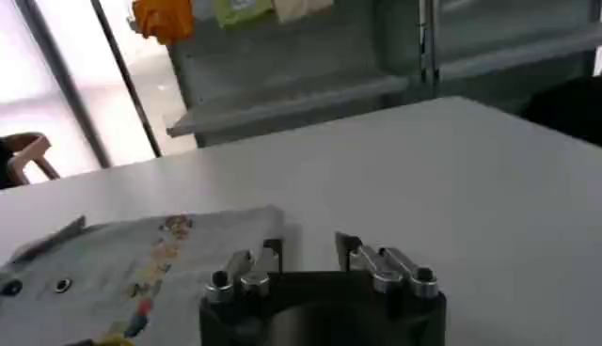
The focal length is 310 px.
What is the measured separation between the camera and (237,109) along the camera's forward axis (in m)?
1.191

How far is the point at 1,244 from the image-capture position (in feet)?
1.336

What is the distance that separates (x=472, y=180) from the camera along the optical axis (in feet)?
1.065

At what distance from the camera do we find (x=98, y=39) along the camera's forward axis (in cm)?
155.8

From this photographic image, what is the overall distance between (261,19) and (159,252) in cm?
92.3

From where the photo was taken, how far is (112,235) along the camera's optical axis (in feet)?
1.107

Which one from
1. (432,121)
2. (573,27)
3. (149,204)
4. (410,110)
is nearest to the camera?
(149,204)

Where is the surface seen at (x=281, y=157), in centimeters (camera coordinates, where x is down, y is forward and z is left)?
(-3.4, 49.1, 3.6)

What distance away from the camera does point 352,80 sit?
1239mm

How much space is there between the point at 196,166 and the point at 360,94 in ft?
2.507

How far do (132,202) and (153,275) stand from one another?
21.4 cm

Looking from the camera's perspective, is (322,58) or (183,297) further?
(322,58)

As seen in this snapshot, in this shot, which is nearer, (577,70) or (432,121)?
(432,121)

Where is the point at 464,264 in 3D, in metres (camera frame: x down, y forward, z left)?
(0.063, 0.227, -0.117)

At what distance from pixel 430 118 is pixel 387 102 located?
0.995 meters

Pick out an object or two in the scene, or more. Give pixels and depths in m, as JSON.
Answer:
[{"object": "folded shirt", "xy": [142, 263], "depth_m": 0.292}]

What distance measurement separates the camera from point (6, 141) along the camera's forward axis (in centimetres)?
161.3

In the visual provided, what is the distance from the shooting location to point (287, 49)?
140.0 centimetres
